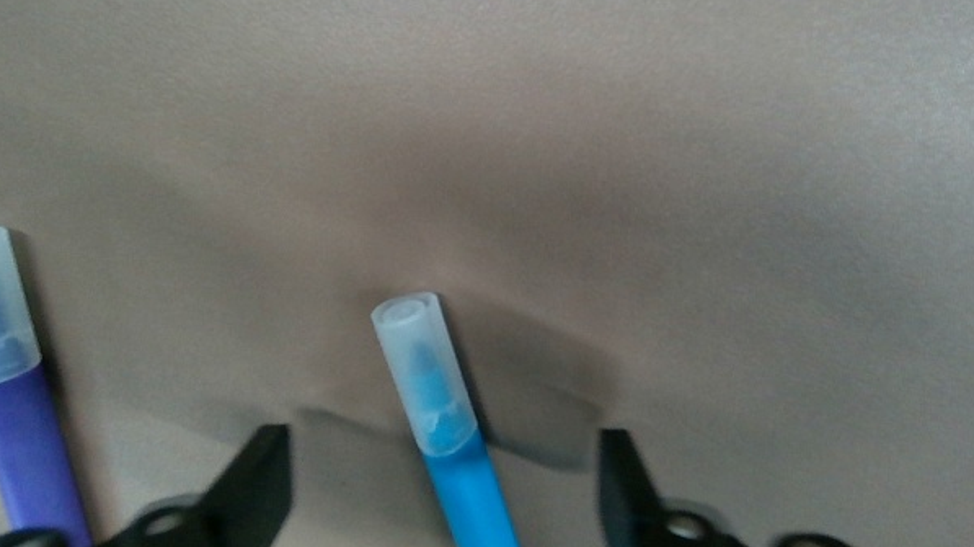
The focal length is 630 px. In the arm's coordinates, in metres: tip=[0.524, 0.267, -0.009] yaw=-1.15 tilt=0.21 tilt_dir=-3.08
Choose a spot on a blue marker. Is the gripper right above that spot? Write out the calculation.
Blue marker: pixel (472, 506)
Where the gripper would land: (450, 453)
Offset right in the image: about 0.007 m
Offset up in the image: about -0.004 m
Image right, in the arm's axes = (cos(yaw), sin(yaw)) = (cos(-1.15), sin(-1.15)) = (0.408, -0.913)
Image up, in the arm's axes = (-sin(yaw), cos(yaw)) = (0.913, 0.408)
Move = offset right * image right + offset up * image up = 0.007 * (0.408, -0.913) + (-0.004) * (0.913, 0.408) = (-0.001, -0.008) m
New position = tip + move = (0.524, 0.267) + (-0.001, -0.008) = (0.523, 0.259) m
Distance to move = sqrt((-0.001)^2 + (-0.008)^2) = 0.008 m
Lined up (within 0.02 m)? 0.008 < 0.02, so yes
